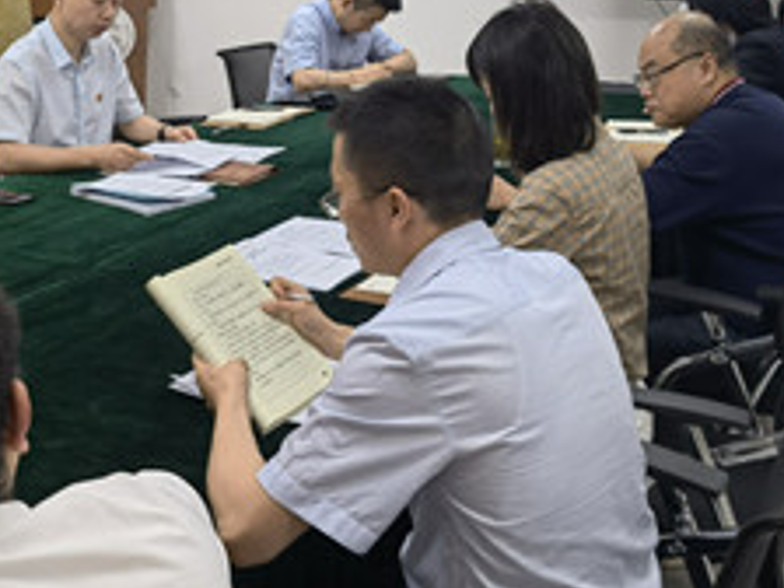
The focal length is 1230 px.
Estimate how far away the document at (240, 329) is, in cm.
196.0
